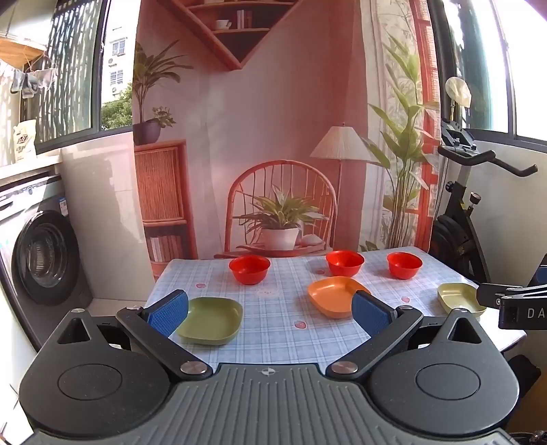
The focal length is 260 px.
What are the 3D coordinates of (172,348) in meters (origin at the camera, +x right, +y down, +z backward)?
(-0.029, 0.035, -0.068)

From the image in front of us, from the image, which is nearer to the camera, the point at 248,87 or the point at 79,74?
the point at 248,87

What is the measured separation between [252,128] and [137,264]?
0.977m

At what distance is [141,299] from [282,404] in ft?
5.054

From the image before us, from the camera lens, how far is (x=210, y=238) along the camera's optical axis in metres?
0.888

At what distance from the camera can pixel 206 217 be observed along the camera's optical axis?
861mm

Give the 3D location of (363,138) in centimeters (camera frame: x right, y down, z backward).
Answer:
(32.8, -31.8, -80.4)

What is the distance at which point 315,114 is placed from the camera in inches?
30.19

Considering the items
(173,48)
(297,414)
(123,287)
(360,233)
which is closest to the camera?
(297,414)

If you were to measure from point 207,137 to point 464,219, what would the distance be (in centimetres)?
105.2

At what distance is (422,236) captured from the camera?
3.156 ft

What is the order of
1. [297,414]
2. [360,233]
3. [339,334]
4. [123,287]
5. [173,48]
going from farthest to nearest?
[123,287]
[360,233]
[173,48]
[339,334]
[297,414]

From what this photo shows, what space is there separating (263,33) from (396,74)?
1.627 ft

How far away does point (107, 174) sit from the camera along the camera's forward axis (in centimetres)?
109.4

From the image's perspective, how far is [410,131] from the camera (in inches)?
31.69

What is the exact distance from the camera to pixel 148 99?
69.9cm

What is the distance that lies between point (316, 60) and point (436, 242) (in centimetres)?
95.0

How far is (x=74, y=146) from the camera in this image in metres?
1.017

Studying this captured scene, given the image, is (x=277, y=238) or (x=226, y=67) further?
(x=277, y=238)

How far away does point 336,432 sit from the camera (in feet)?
0.128

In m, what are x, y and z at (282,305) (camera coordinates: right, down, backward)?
(0.034, 0.174, -0.578)

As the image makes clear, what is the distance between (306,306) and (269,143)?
50.9 cm

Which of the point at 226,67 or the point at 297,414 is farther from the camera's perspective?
the point at 226,67
